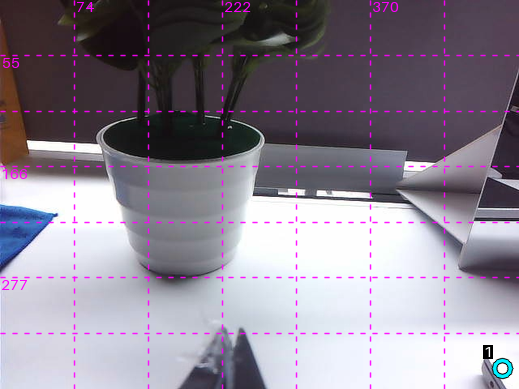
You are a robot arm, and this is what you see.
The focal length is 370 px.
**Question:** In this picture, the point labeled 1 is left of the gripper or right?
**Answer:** Right.

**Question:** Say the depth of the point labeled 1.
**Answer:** 272 millimetres.

